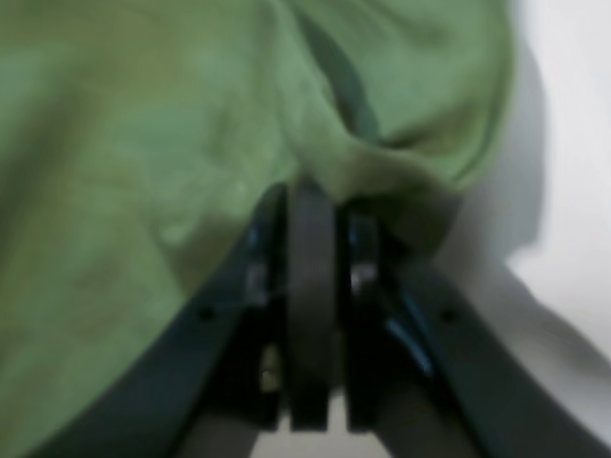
Which is farther out, the point at (361, 117) or the point at (84, 432)? Answer: The point at (361, 117).
depth of the point at (522, 206)
In centimetres, please. Answer: 13.0 centimeters.
Would you say the point at (424, 294) is behind the point at (518, 204), depth-wise, from the camera's view? Write 1 for yes and 0 for no. Answer: 0
